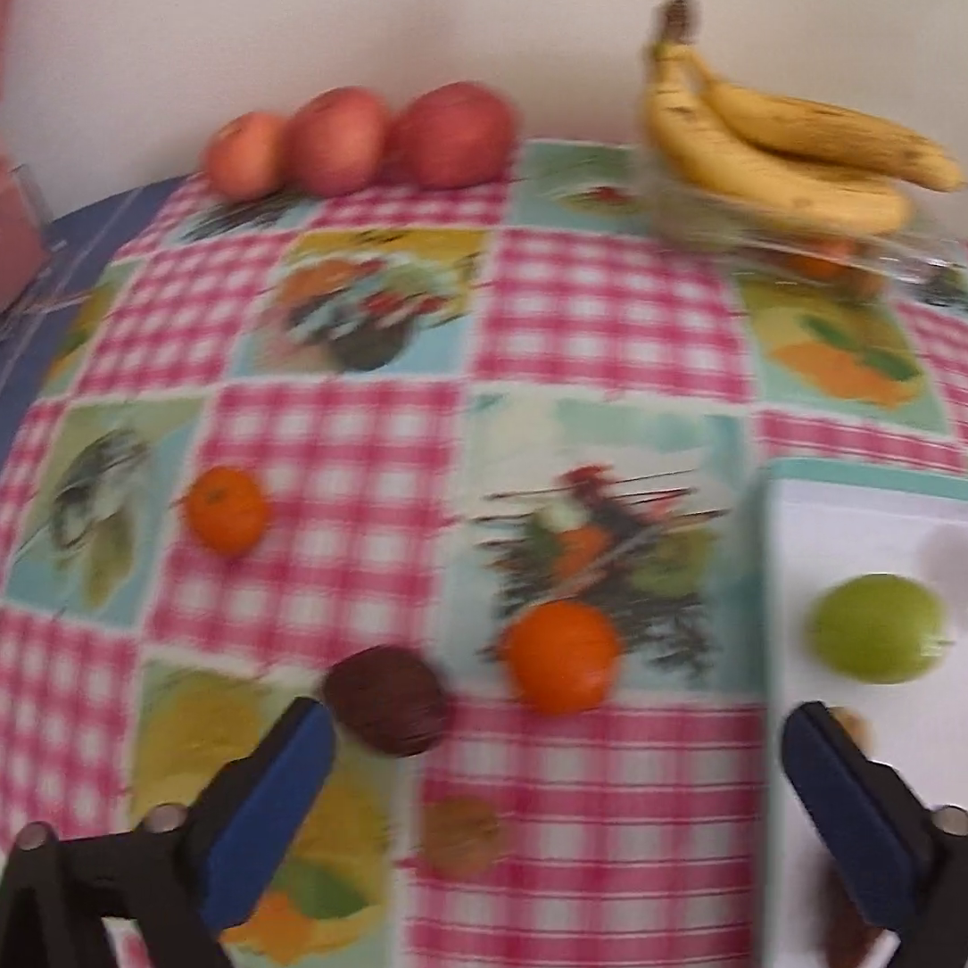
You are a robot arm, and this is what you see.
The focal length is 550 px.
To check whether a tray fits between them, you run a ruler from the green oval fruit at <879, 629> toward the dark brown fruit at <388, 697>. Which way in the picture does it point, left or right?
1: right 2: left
2
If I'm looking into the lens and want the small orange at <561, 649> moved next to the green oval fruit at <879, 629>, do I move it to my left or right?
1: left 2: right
1
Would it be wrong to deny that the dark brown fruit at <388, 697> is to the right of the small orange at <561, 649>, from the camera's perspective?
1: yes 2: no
2
